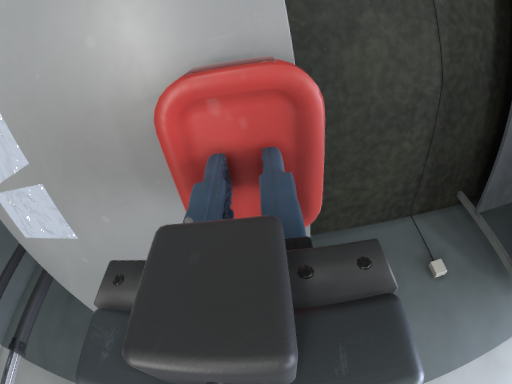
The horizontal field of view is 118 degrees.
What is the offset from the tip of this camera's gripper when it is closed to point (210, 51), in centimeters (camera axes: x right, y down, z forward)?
(-2.7, -8.8, 0.2)

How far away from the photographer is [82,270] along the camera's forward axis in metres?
0.347

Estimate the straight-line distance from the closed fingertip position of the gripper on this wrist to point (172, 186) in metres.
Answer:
0.111

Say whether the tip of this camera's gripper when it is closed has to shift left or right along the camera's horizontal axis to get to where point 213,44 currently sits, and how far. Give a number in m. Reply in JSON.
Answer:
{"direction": "left", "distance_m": 0.025}

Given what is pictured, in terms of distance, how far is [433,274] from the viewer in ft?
3.476

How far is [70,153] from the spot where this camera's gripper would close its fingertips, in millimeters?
196

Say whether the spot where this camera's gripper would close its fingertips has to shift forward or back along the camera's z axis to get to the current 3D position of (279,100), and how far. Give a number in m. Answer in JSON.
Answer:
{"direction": "back", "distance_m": 0.028}

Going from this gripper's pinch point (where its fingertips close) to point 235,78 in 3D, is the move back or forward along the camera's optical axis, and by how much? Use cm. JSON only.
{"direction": "back", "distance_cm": 4.0}

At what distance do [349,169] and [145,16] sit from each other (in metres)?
1.186

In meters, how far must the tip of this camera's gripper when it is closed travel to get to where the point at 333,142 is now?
1.026

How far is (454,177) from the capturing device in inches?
48.05

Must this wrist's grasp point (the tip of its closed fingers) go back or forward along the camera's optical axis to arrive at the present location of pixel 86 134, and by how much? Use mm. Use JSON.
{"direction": "forward", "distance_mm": 37}

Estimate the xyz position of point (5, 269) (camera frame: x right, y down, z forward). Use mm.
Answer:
(-1240, 384, 730)

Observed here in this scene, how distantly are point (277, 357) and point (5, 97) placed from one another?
1.073 ft

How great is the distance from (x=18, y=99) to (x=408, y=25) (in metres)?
1.205

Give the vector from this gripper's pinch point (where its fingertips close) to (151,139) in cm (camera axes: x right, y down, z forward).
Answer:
(-8.7, -3.2, 4.6)

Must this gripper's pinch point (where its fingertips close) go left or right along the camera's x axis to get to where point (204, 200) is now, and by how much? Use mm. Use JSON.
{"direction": "left", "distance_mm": 18}

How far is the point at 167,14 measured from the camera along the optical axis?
139 millimetres

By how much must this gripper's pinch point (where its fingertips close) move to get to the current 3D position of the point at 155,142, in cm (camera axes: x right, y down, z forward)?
(-8.3, -2.9, 4.8)

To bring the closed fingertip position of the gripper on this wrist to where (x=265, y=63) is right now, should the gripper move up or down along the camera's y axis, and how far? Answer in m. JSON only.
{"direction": "up", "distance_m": 0.051}
